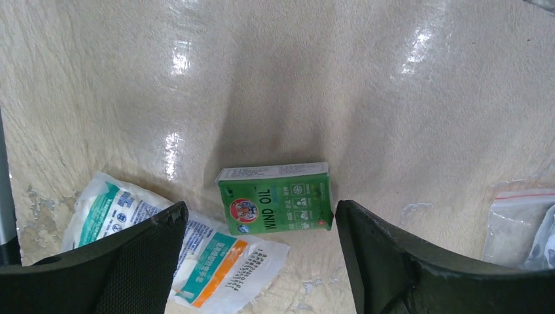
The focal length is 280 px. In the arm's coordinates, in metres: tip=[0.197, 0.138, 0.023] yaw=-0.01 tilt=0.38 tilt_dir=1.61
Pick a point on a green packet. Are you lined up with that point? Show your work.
Green packet: pixel (276, 196)
Going straight down, the gripper lands at: (266, 207)
Error right in the picture ≈ 0.005 m
Error up in the picture ≈ 0.010 m
Picture right, in the arm's axes = (cos(yaw), sin(yaw)) = (cos(-0.01), sin(-0.01)) = (1.000, -0.010)
Picture up, in the arm's axes = (-sin(yaw), cos(yaw)) = (0.010, 1.000)
Move = error right × picture right + error up × picture up = 0.005 × (1.000, -0.010) + 0.010 × (0.010, 1.000) = (0.005, 0.010) m
New position = tip + move = (0.197, 0.138) + (0.005, 0.010) = (0.202, 0.148) m
Length of the move = √(0.005² + 0.010²) = 0.011 m
Lined up (within 0.02 m)? 0.011 < 0.02, so yes
